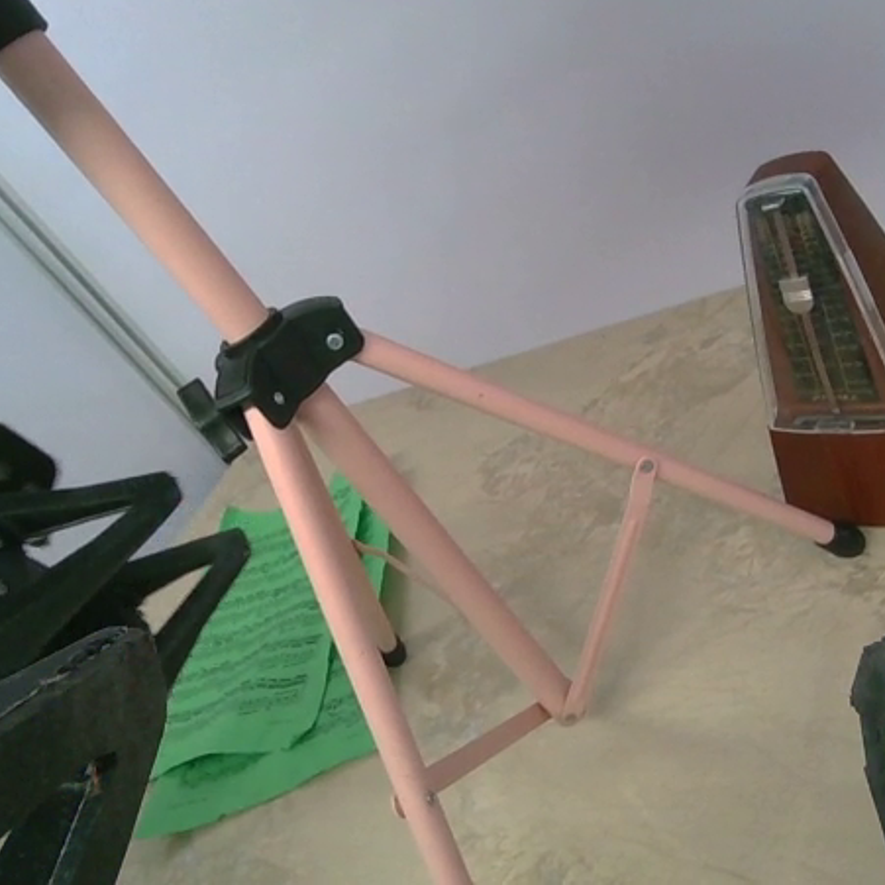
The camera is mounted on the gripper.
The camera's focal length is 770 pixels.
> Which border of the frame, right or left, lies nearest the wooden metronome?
right
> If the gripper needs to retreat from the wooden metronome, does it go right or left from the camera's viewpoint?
left
